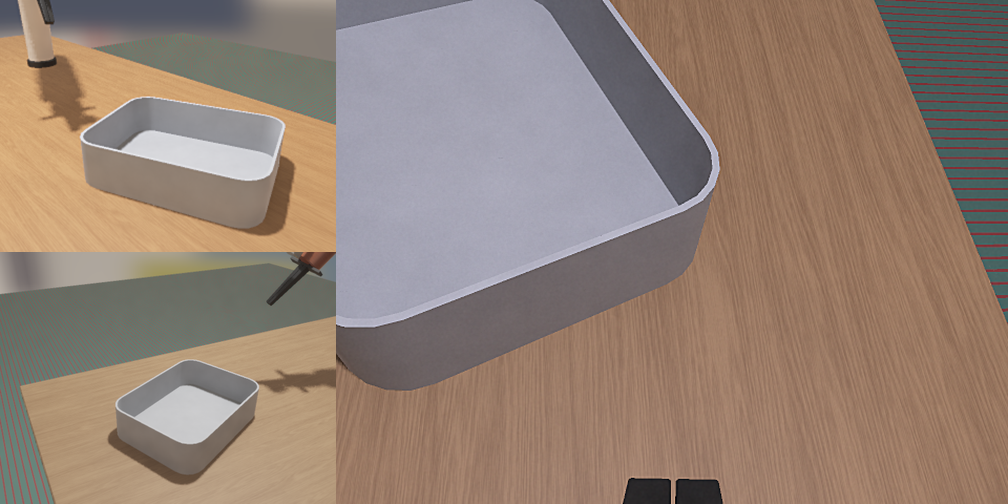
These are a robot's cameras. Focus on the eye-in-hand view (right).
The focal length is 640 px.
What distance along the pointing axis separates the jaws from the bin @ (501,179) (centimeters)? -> 29 cm.
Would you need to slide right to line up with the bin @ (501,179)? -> No.
